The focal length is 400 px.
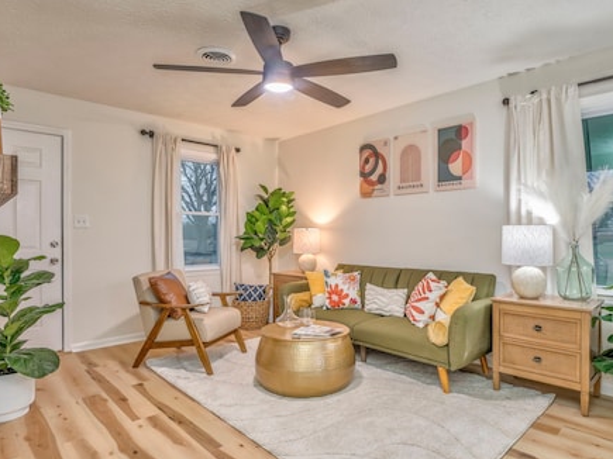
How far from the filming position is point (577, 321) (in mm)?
2405

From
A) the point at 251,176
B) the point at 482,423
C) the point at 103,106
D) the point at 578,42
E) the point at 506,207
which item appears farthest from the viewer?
the point at 251,176

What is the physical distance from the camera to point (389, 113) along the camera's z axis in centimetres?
413

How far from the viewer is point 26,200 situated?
12.3 feet

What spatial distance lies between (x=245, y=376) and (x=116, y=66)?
260cm

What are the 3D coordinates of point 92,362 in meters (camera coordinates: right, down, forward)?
(-1.88, 1.18, 3.54)

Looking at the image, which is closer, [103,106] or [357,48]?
[357,48]

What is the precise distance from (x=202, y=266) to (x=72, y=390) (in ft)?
6.75

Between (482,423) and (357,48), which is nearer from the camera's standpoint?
(482,423)

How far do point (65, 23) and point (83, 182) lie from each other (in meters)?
1.81

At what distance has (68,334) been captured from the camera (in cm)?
388

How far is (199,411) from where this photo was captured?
8.33 feet

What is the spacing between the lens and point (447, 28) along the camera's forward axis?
2536 millimetres

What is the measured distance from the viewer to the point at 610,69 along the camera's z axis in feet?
8.98

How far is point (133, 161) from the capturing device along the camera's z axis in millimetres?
4311

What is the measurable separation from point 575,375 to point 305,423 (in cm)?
172

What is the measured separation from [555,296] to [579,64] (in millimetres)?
1705

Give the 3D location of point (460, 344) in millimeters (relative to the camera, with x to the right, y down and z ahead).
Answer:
(1040, 778, 2625)

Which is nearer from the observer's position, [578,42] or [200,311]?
[578,42]

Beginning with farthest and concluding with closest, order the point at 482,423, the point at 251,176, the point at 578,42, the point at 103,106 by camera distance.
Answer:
the point at 251,176, the point at 103,106, the point at 578,42, the point at 482,423

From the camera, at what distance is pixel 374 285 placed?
151 inches

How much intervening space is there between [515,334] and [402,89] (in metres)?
2.24

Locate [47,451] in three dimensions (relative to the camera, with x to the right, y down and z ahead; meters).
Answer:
(-1.35, 1.16, 2.09)
